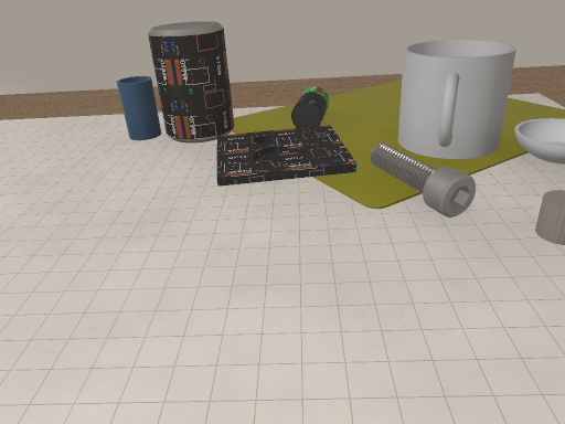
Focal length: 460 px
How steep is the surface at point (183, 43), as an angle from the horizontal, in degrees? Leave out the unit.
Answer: 90
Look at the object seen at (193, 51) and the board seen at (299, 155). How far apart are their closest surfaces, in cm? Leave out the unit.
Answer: 0.9
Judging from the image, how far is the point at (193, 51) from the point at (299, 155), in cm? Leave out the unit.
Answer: 14.0
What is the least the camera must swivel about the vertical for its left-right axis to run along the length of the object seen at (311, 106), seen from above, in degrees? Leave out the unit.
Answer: 78
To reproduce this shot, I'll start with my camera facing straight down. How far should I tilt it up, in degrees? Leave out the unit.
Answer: 62
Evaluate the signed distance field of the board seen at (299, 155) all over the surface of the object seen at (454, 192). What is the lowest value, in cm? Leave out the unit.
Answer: 1.2
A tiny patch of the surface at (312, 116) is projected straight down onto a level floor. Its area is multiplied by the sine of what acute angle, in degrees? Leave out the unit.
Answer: 0
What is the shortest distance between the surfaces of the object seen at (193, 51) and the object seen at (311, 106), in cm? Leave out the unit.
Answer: 6.4
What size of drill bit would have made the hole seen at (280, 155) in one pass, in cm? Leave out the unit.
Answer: 4.9
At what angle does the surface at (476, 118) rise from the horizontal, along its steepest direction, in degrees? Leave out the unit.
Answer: 90
